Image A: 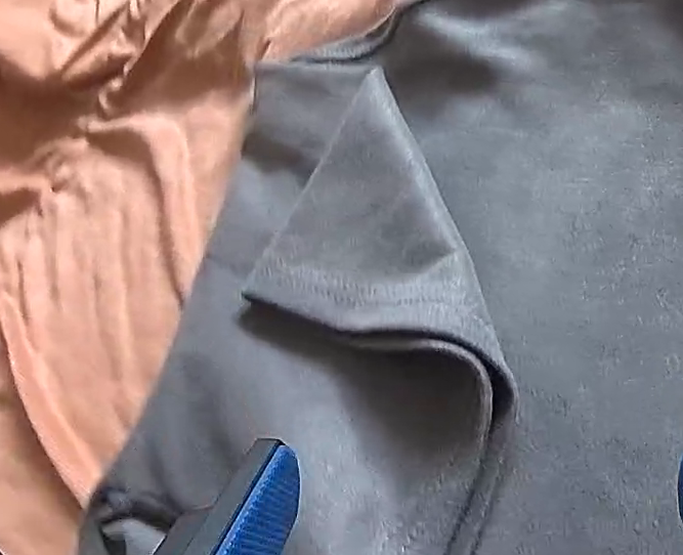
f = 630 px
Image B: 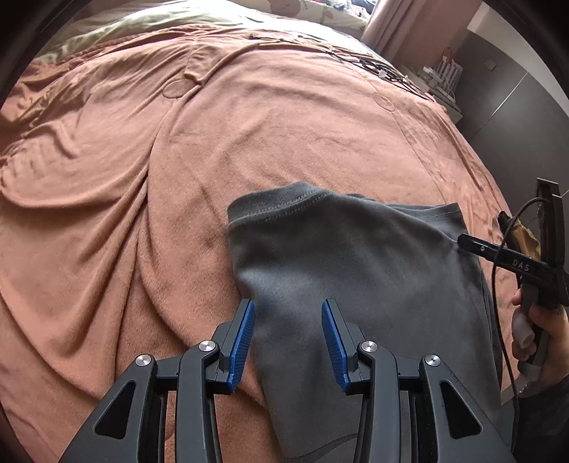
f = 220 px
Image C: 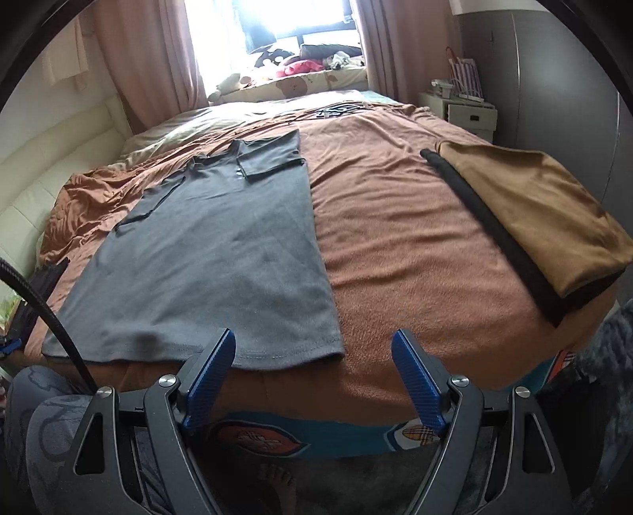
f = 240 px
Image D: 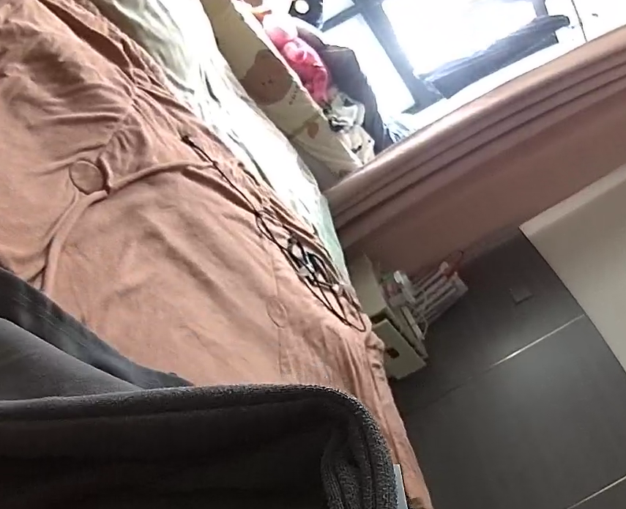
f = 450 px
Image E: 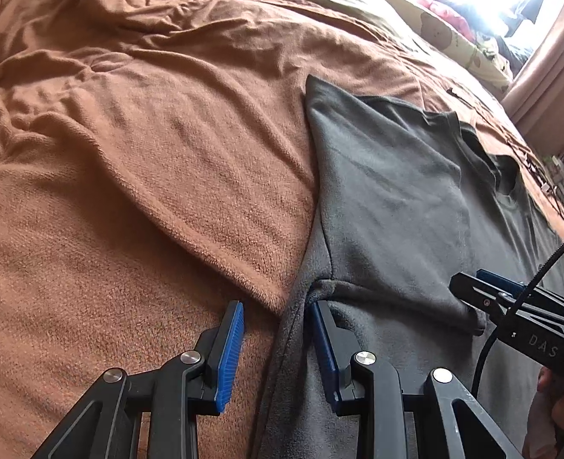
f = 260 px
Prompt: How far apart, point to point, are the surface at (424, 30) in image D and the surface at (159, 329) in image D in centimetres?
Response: 208.9 centimeters

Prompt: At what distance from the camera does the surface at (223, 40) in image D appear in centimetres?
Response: 146.0 centimeters

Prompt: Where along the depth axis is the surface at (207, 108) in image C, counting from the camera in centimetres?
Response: 138.1 centimeters

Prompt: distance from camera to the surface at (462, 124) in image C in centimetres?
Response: 113.7 centimeters

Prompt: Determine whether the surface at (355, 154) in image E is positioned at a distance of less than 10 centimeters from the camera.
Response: nope

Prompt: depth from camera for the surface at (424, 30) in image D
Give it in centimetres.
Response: 201.7 centimeters

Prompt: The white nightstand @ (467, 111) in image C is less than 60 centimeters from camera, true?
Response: nope

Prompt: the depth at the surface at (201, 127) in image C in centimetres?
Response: 109.8 centimeters

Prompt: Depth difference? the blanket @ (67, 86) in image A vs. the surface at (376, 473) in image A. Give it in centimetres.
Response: 28.7 centimeters

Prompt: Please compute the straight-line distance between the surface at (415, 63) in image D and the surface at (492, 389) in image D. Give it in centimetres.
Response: 164.1 centimeters

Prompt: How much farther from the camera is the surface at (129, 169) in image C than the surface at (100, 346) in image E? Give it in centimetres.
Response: 92.1 centimeters

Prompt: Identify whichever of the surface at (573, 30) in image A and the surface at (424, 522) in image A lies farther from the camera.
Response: the surface at (573, 30) in image A

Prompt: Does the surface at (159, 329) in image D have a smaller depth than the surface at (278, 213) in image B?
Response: nope

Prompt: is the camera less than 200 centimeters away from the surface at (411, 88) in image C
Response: yep

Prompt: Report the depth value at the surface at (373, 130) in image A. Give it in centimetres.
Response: 25.6 centimeters

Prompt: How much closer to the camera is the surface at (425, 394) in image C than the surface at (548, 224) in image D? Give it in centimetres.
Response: 204.8 centimeters

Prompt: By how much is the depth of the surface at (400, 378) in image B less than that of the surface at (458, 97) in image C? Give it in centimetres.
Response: 107.8 centimeters

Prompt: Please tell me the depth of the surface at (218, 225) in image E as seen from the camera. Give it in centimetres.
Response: 13.8 centimeters

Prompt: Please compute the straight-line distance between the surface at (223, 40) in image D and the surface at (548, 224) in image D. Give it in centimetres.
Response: 175.8 centimeters

